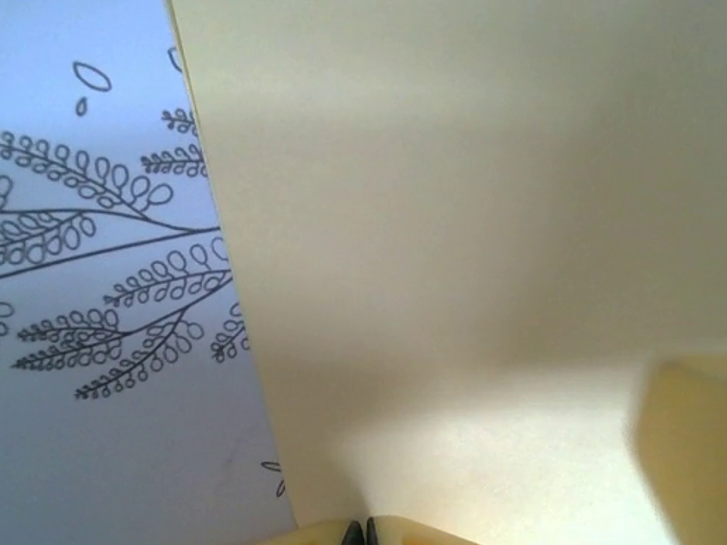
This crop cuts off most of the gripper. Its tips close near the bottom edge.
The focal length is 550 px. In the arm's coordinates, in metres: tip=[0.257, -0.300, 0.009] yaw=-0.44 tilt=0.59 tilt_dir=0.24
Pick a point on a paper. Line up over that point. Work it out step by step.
Paper: at (483, 253)
Going straight down, the gripper lands at: (357, 539)
Error right in the image ≈ 0.024 m
Error up in the image ≈ 0.049 m
Image right, in the arm's axes = (cos(yaw), sin(yaw)) = (cos(-0.44), sin(-0.44)) = (0.905, -0.426)
Image up, in the arm's axes = (-sin(yaw), cos(yaw)) = (0.426, 0.905)
Move = error right × image right + error up × image up = 0.024 × (0.905, -0.426) + 0.049 × (0.426, 0.905) = (0.043, 0.034) m
Target = tip + move = (0.257, -0.300) + (0.043, 0.034) = (0.300, -0.266) m
Distance to move = √(0.043² + 0.034²) = 0.055 m
Lined up before the move (within 0.02 m)? 0.055 ≥ 0.02, so no
